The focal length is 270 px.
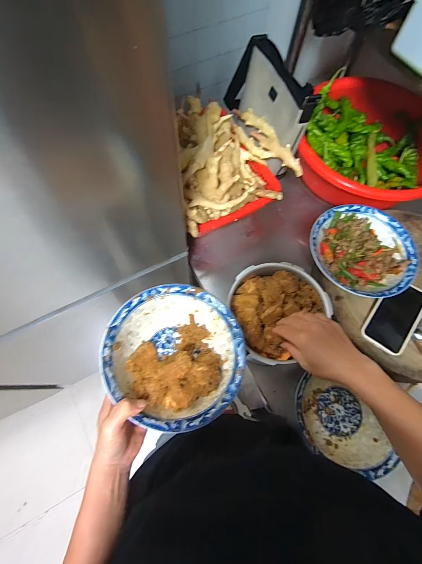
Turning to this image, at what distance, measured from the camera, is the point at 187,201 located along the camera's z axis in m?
0.552

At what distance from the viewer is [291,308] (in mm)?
511

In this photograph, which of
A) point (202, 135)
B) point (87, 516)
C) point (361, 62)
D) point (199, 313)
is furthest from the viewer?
point (361, 62)

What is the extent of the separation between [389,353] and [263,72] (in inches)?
27.11

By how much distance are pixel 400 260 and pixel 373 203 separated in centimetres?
19.5

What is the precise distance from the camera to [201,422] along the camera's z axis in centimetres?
37.6

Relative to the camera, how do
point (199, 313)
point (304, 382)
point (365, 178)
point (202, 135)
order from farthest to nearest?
point (365, 178) → point (202, 135) → point (304, 382) → point (199, 313)

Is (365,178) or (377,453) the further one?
(365,178)

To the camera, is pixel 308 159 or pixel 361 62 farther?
pixel 361 62

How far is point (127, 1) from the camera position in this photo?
780 mm

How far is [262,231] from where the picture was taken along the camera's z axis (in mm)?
723

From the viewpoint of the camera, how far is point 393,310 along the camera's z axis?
968 mm

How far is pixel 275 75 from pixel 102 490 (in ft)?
2.779

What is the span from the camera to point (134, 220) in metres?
1.206

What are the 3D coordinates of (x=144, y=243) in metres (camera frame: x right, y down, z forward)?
(-0.317, -0.186, 1.288)

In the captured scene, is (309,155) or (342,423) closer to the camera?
(342,423)

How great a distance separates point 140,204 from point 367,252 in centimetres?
92.4

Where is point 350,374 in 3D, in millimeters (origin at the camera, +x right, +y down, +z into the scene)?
(191, 127, 368)

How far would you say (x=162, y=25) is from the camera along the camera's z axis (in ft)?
2.820

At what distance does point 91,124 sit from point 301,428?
1086mm

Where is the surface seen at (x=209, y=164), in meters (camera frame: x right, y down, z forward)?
(-0.004, -0.247, 0.568)

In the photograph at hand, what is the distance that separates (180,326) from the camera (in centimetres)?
46.8

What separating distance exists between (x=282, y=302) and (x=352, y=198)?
1.208 ft
